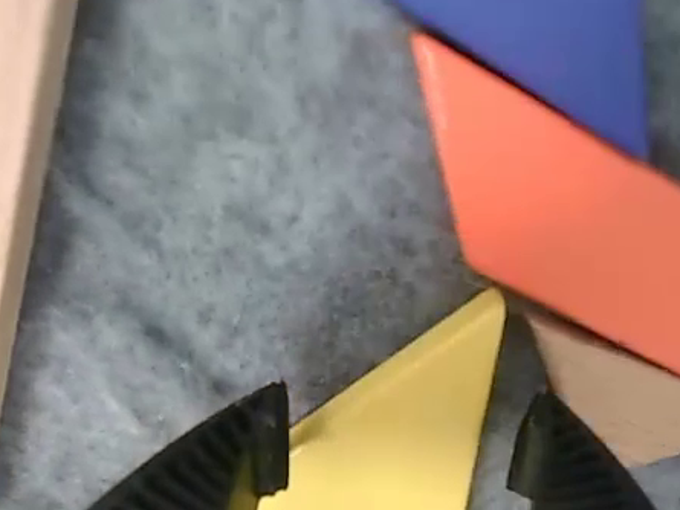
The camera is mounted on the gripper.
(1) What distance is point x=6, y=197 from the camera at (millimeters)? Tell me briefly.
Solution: The estimated depth of point x=6, y=197 from the camera is 100 mm.
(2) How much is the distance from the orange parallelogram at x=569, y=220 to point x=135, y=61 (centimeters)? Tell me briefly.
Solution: A straight line from the orange parallelogram at x=569, y=220 to point x=135, y=61 would be 6.8 cm long.
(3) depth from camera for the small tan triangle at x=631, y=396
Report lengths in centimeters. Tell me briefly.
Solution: Looking through the camera, the small tan triangle at x=631, y=396 is about 11.4 cm away.
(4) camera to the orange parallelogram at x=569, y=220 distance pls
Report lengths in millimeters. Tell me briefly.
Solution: The distance from the camera to the orange parallelogram at x=569, y=220 is 102 mm.
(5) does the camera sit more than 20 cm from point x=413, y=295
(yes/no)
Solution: no
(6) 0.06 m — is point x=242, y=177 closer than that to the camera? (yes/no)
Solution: no
